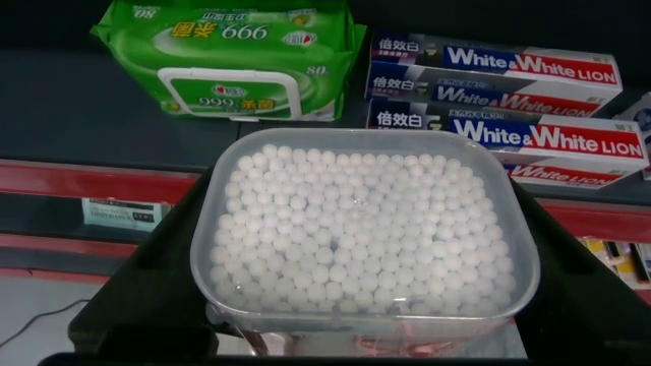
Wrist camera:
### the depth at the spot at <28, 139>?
344 mm.

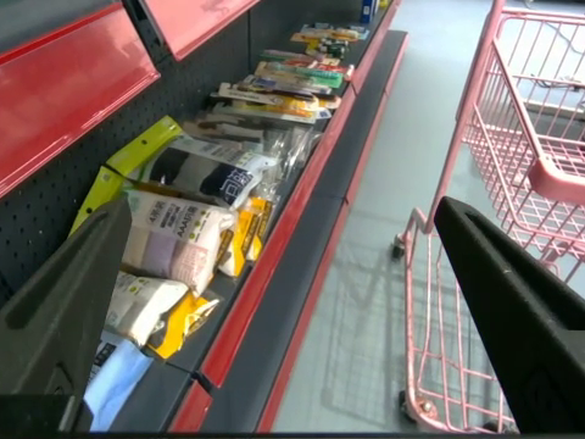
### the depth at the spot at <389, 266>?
1284 mm.

